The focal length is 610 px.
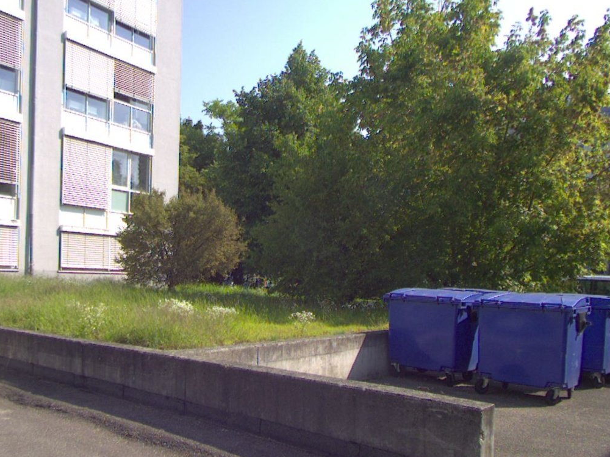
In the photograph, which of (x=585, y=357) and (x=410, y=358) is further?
(x=410, y=358)

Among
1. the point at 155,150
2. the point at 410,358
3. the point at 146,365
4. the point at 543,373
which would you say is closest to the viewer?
the point at 146,365

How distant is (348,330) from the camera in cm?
909

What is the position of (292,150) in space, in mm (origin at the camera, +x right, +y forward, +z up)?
(-376, 16148, 1959)

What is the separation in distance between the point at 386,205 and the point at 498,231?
2296mm

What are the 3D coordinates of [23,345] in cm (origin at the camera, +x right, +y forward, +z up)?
(-364, 732, -146)

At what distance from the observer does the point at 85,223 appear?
1991cm

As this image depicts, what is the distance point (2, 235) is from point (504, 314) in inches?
561

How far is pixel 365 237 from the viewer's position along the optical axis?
14792mm

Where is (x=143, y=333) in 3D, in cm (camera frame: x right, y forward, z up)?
(-187, 678, -117)

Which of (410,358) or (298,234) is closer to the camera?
(410,358)

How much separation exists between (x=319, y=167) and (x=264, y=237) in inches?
84.5

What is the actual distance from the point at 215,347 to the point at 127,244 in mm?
11695

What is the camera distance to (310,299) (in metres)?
14.9

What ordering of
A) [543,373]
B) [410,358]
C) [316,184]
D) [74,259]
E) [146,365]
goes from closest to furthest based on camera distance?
[146,365], [543,373], [410,358], [316,184], [74,259]

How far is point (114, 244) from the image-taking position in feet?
68.6

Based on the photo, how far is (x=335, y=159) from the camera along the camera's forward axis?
15120 millimetres

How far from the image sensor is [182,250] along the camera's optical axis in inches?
703

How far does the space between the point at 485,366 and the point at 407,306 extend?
4.47ft

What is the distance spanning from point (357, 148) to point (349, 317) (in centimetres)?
497

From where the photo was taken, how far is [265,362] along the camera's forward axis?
707 cm

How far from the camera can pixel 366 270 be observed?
614 inches

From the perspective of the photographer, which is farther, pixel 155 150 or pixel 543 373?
pixel 155 150
